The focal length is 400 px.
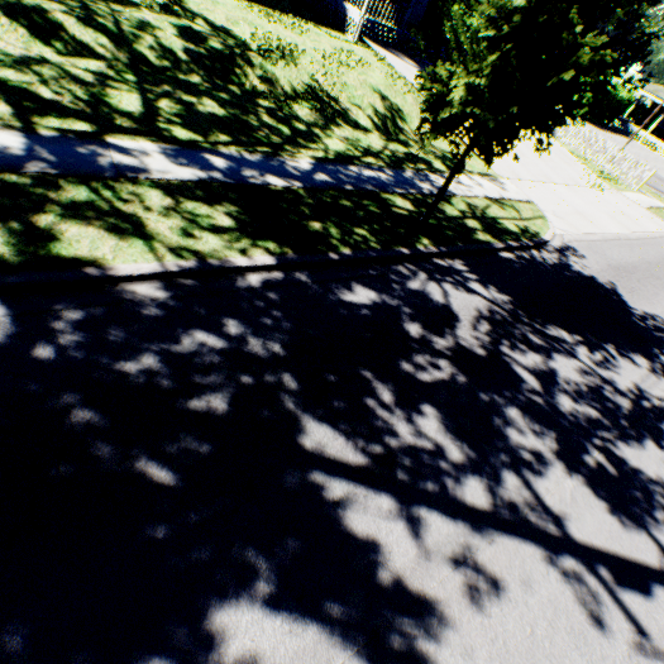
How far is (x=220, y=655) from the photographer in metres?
3.02

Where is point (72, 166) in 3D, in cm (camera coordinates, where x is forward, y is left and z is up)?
(577, 380, 244)

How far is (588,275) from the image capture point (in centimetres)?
1077

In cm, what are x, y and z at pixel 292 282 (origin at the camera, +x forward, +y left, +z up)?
(607, 60, 77)

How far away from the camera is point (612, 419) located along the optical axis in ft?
22.2

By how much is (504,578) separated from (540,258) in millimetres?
8380

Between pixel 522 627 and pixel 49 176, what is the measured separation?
7.67 m

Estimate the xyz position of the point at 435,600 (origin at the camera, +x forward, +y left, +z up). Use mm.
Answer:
(3845, -946, -2438)

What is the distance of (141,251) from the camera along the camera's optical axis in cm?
517

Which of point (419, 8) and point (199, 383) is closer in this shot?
point (199, 383)

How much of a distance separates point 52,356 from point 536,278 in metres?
9.42

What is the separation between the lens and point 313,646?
326 cm

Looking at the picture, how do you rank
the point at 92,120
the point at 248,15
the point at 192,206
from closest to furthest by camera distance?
the point at 192,206 < the point at 92,120 < the point at 248,15

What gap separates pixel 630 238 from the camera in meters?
14.8

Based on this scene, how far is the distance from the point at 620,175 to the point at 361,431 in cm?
2501

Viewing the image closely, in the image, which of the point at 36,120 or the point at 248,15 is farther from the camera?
the point at 248,15

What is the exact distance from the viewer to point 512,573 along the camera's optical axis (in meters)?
4.30

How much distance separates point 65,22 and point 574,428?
12.4 m

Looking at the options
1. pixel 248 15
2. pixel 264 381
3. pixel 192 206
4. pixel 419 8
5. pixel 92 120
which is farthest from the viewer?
pixel 419 8

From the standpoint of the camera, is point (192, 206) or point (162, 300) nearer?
point (162, 300)

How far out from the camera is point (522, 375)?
21.9 ft

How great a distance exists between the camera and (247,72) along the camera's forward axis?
34.3 ft

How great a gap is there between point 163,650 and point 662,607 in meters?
5.24
